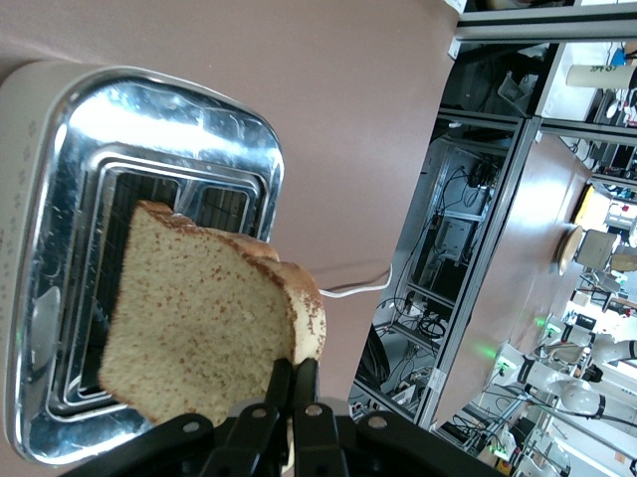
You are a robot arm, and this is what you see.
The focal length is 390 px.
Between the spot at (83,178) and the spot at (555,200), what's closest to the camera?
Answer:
spot at (83,178)
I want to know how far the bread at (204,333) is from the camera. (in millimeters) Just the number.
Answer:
176
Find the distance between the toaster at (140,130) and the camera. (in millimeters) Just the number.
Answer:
198
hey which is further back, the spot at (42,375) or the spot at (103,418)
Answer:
spot at (103,418)
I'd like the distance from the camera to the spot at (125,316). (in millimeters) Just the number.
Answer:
202
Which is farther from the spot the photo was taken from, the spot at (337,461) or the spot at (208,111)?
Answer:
spot at (208,111)
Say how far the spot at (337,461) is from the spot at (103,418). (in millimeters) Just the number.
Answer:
218
